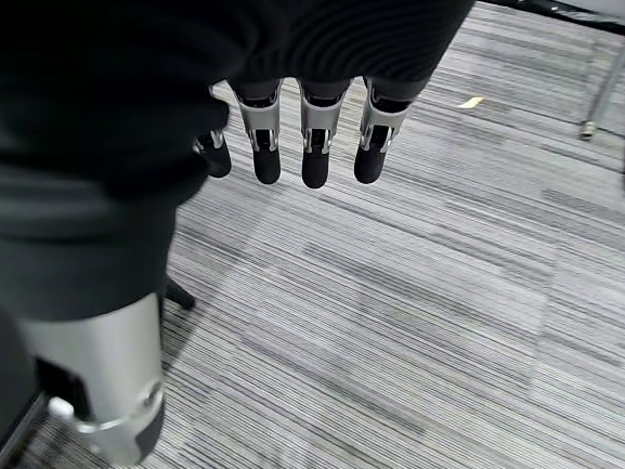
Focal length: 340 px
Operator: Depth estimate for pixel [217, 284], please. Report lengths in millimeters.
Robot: 638 mm.
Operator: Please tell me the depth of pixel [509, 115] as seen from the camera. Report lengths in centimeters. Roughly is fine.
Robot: 80 cm.
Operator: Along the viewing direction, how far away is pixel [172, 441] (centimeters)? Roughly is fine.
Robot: 52 cm.
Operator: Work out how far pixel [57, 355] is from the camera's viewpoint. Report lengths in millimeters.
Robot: 58 mm.
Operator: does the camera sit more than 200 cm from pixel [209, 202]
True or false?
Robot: False.
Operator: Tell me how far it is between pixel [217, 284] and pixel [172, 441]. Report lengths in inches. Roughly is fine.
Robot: 10 in.
